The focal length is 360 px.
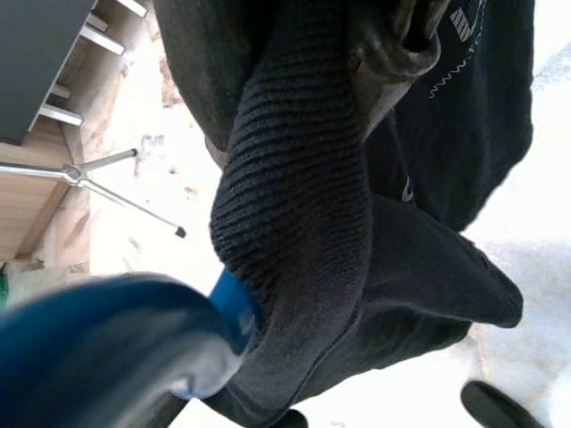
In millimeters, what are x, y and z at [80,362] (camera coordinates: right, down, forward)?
(-30, 21, 52)

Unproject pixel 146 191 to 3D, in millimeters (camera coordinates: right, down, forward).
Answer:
(-495, -102, 1253)

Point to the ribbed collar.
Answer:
(294, 205)

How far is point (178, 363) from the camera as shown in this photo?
0.219ft

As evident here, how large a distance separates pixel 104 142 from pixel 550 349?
5.156 ft

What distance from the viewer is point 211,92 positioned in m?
0.07

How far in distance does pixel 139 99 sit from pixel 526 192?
1.30m

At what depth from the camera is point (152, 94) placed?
4.303 ft

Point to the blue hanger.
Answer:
(135, 339)

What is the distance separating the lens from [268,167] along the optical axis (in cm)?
6.3

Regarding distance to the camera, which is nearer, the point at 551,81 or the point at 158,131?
the point at 551,81

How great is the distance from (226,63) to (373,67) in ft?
0.09

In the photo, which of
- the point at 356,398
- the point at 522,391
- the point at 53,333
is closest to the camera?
the point at 53,333

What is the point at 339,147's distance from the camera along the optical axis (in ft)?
0.21

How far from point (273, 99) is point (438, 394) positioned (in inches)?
29.81

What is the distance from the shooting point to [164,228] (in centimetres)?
117.0

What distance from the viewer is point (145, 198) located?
125.1 centimetres

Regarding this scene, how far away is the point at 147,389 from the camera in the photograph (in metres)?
0.06

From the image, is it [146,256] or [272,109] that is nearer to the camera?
[272,109]
